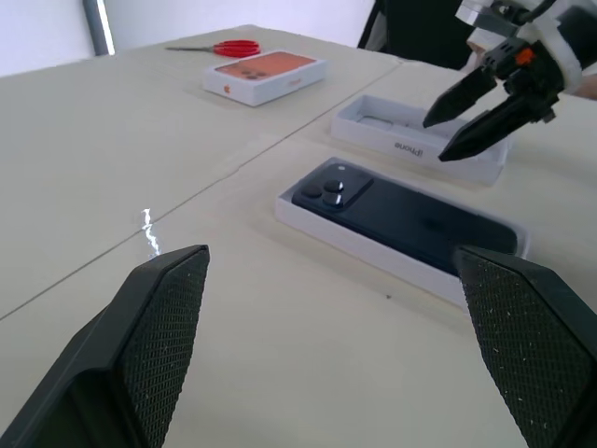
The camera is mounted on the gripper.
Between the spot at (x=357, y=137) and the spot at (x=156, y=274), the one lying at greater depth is the spot at (x=357, y=137).
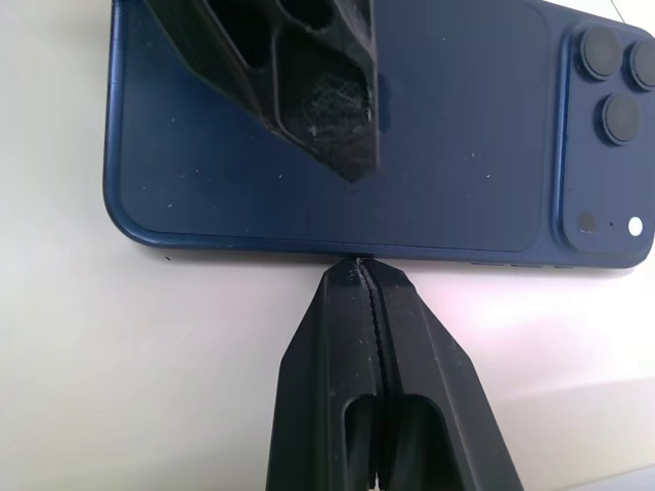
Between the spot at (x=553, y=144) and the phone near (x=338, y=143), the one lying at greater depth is the spot at (x=553, y=144).
